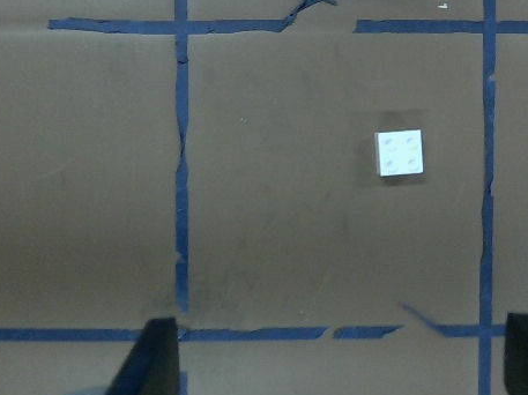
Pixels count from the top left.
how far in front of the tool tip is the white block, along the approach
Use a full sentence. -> Along the gripper's pointing direction, the white block lies ahead of the fingertips by 24.1 cm.
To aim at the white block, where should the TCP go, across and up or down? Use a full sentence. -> Aiming the tool tip at the white block without moving forward requires 6.0 cm to the right and 2.2 cm up.
